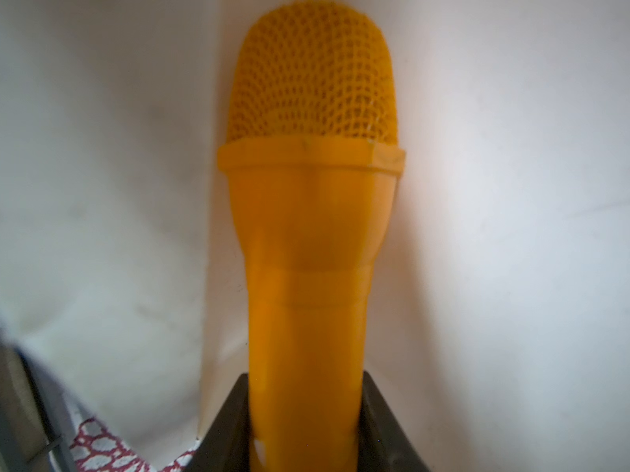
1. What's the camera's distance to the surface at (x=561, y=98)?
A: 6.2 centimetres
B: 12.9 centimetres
A
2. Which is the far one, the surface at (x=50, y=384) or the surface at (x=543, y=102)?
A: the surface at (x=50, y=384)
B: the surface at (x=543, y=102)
A
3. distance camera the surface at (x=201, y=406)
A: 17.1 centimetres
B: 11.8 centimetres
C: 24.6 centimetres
B
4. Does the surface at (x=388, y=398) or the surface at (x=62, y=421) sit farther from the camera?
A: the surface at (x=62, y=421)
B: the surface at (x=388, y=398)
A
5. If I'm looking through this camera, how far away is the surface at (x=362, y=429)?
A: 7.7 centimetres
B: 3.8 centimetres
A
